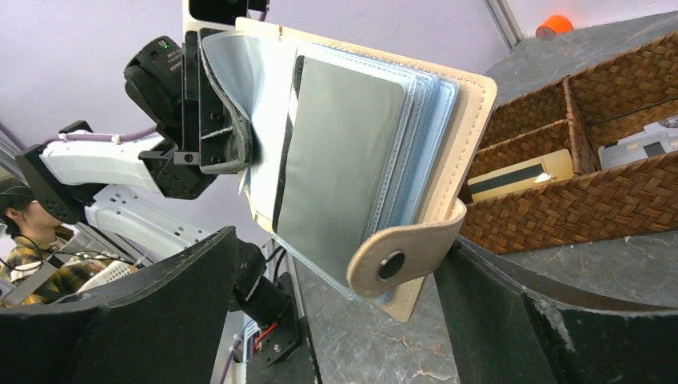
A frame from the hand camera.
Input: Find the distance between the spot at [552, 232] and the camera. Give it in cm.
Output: About 32.8 cm
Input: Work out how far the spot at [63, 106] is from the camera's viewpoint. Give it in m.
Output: About 0.671 m
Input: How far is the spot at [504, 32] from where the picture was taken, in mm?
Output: About 821 mm
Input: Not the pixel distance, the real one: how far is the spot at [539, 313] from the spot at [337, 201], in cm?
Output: About 8.3 cm
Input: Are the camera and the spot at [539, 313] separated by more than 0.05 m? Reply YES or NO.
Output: YES
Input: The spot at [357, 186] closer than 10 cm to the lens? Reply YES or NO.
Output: NO
